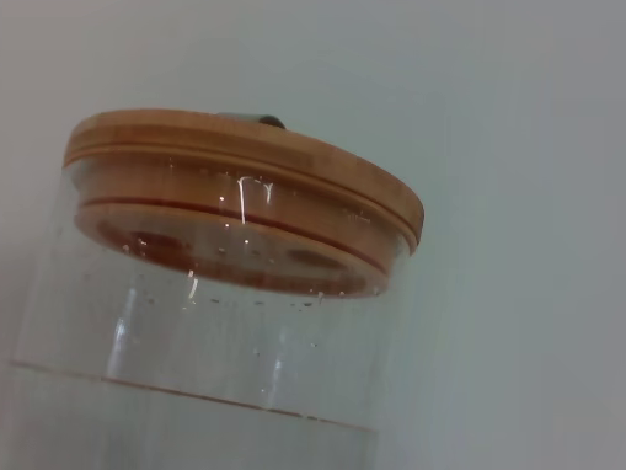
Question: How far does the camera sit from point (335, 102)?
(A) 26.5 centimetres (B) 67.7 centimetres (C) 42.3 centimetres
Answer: C

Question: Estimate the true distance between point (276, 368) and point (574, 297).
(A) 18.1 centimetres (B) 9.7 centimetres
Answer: A

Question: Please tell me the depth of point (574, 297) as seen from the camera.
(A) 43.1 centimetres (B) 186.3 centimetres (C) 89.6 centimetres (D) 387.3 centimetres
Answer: A

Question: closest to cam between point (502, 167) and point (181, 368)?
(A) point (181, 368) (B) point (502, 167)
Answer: A

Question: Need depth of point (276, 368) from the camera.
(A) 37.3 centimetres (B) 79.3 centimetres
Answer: A

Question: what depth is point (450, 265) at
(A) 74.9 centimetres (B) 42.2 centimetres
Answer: B

